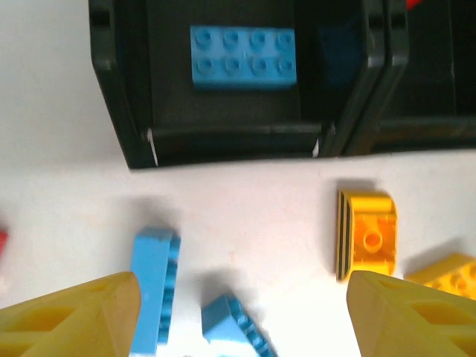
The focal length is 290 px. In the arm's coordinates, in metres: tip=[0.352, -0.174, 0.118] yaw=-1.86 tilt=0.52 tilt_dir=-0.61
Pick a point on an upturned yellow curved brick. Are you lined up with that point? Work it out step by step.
Upturned yellow curved brick: at (368, 234)
Going straight down, the gripper lands at: (216, 237)
Gap right in the picture ≈ 0.096 m
Gap up in the picture ≈ 0.001 m
Picture right, in the arm's axes = (cos(yaw), sin(yaw)) = (cos(-1.86), sin(-1.86)) = (-0.285, -0.958)
Picture up, in the arm's axes = (-sin(yaw), cos(yaw)) = (0.958, -0.285)
Move = gap right * picture right + gap up * picture up = 0.096 * (-0.285, -0.958) + 0.001 * (0.958, -0.285) = (-0.026, -0.092) m
New position = tip + move = (0.352, -0.174) + (-0.026, -0.092) = (0.326, -0.266) m
Distance to move = sqrt((-0.026)^2 + (-0.092)^2) = 0.096 m
Lined up (within 0.02 m)? 0.096 >= 0.02, so no
